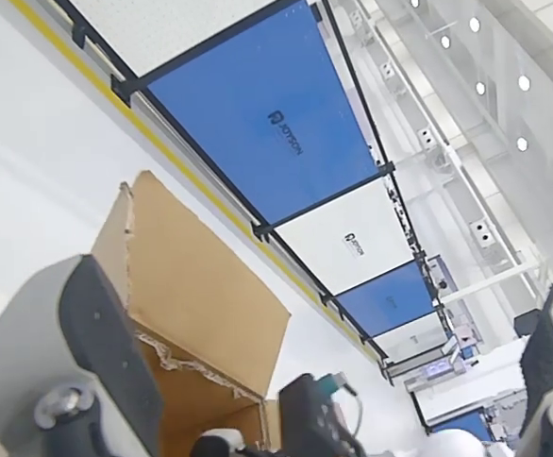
The depth of the box located at (185, 271) is 0.5m.
The distance between the lens and the point at (234, 12) is 2.3m.
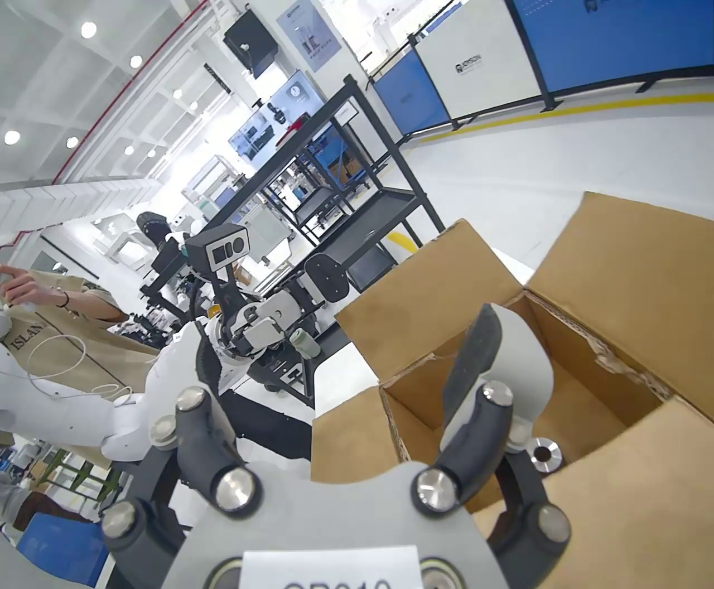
The depth of the small metal cylinder located at (546, 451) is 0.3m.
The distance between the lens and the point at (579, 457) is 0.3m.
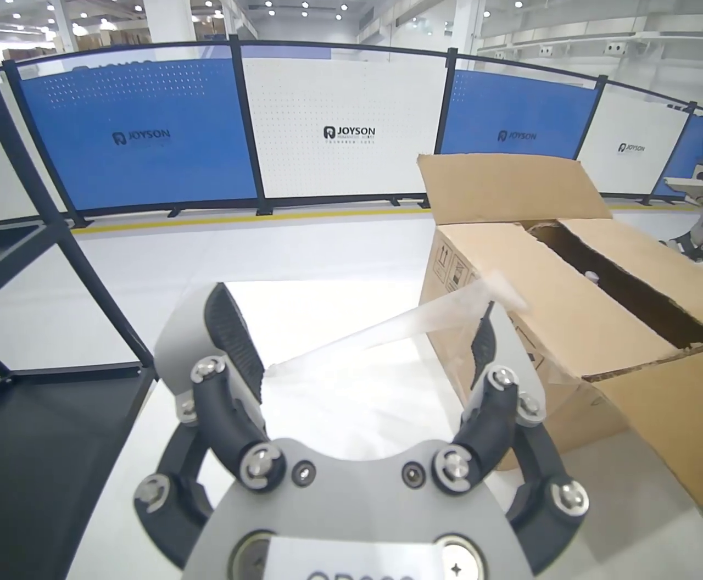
The depth of the point at (215, 107) is 1.7m.
The distance between the lens and the point at (138, 83) is 1.6m.
